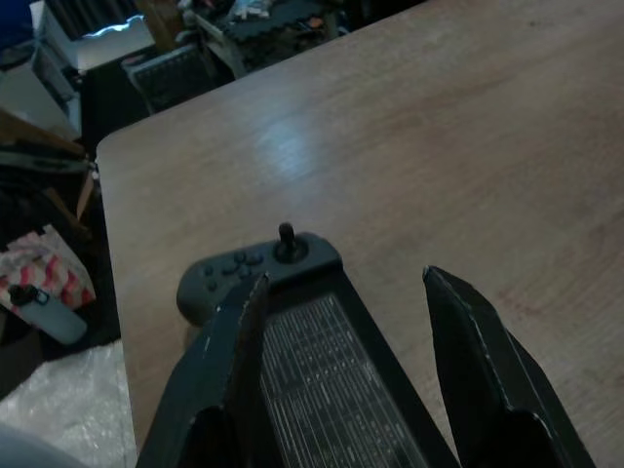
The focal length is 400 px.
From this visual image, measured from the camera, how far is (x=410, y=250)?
246mm

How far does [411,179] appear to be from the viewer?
0.292 meters

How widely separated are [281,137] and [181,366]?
315mm

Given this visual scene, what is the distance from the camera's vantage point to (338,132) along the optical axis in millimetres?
357

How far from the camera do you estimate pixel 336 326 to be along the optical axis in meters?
0.192

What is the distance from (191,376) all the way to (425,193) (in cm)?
23.8

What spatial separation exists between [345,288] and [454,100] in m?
0.238

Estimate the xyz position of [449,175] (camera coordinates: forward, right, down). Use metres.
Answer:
(0.288, 0.097, -0.043)

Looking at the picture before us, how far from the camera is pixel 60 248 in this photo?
3.649ft

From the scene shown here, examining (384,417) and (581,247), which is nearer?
(384,417)

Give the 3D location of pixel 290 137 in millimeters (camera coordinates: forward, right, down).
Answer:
(364, -24, -89)

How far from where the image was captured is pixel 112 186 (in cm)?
36.6

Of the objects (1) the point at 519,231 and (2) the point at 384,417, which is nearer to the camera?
(2) the point at 384,417

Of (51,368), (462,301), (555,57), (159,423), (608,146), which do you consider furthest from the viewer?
(51,368)

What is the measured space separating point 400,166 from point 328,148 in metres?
0.069

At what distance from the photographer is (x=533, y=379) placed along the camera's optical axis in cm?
6.9

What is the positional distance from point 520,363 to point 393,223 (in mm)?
196

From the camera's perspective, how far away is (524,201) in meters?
0.255

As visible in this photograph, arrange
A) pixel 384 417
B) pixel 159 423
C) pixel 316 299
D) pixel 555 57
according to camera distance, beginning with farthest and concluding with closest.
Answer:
pixel 555 57, pixel 316 299, pixel 384 417, pixel 159 423

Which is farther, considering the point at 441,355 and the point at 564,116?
the point at 564,116

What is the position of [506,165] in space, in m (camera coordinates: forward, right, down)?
(0.284, 0.137, -0.050)

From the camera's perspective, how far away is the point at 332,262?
0.705 ft

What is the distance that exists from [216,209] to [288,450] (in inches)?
7.95
